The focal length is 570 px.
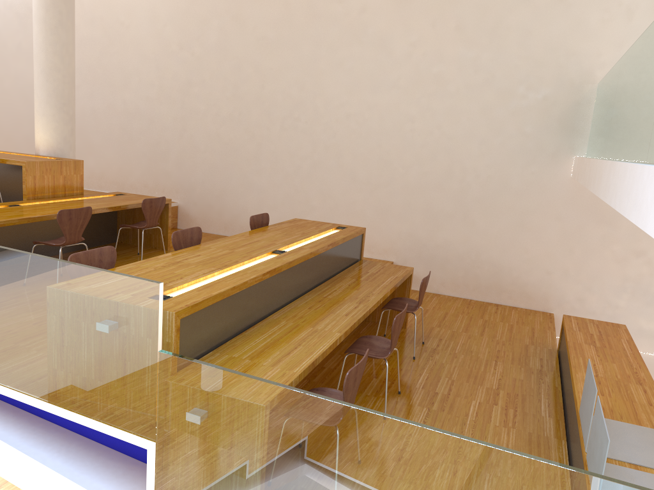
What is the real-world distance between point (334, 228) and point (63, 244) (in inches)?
94.3

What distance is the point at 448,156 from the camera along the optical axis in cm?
659

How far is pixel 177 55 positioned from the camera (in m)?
7.61

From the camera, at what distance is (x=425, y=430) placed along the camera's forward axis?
2.07 meters

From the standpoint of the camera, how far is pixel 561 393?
4312 mm

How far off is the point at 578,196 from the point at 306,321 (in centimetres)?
398

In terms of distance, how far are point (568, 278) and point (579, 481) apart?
16.0 ft

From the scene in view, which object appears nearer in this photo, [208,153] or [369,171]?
[369,171]

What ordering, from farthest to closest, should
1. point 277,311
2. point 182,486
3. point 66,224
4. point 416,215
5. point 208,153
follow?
point 208,153 → point 416,215 → point 66,224 → point 277,311 → point 182,486

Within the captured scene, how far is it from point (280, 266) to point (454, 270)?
11.7ft

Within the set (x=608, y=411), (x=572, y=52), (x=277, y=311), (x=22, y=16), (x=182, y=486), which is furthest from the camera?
(x=22, y=16)

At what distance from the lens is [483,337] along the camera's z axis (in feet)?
17.9

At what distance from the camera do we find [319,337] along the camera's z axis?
3.37m

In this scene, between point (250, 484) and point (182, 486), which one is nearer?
point (250, 484)

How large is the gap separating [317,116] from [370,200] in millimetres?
1251

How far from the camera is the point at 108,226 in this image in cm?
665

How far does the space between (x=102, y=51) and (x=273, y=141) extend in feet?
9.63

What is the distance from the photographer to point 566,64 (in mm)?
6023

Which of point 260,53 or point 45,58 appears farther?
point 260,53

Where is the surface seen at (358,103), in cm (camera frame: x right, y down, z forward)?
(38, -172, 686)

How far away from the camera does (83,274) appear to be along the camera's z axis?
2.69 meters

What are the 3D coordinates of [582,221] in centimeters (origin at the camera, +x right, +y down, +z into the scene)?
(280, -26, 621)

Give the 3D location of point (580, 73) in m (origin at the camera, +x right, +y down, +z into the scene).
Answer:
(2.68, -1.81, 5.99)
